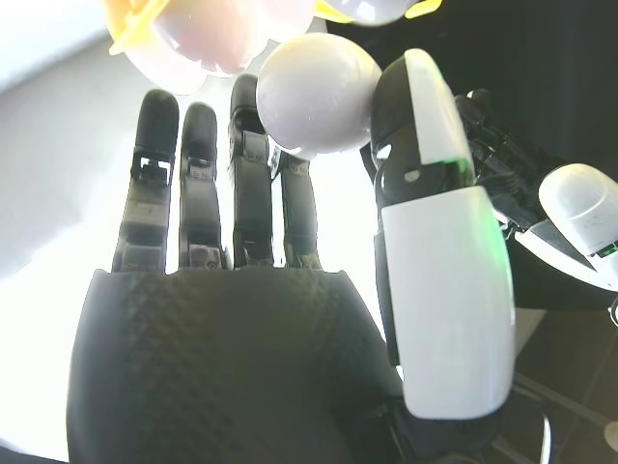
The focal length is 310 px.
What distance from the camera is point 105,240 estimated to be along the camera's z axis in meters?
0.344

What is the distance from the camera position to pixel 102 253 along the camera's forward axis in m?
0.343

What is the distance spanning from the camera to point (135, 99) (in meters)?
0.339
